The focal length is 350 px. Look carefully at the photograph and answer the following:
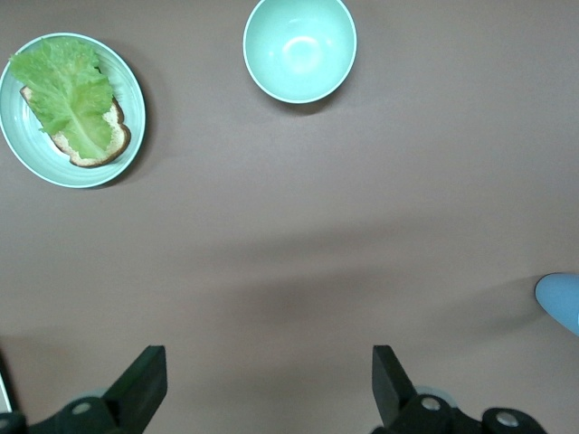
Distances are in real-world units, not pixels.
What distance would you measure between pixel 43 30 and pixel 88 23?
0.062 meters

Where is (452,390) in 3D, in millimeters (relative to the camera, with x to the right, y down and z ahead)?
(245, 259, 531)

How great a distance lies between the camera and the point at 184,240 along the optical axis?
50.9 centimetres

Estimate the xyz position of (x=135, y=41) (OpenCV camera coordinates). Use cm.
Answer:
(-21.2, -24.2, 46.8)

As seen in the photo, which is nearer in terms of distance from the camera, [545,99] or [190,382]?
[545,99]

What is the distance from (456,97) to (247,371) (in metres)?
0.496

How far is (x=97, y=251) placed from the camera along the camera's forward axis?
517mm

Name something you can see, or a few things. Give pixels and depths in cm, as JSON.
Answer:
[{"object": "pale green bowl", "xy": [298, 49], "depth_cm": 45.3}, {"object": "green plate", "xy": [138, 89], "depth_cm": 45.2}]

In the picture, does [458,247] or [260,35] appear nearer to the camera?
[260,35]

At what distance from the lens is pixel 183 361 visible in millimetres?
540

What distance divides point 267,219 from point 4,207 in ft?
1.277

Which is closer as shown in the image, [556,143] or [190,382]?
[556,143]

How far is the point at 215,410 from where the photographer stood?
0.552m

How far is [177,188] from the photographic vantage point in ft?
1.633

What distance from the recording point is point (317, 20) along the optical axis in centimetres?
43.6

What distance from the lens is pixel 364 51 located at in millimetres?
460

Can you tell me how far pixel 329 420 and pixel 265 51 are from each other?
1.801ft

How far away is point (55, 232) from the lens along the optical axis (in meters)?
0.515
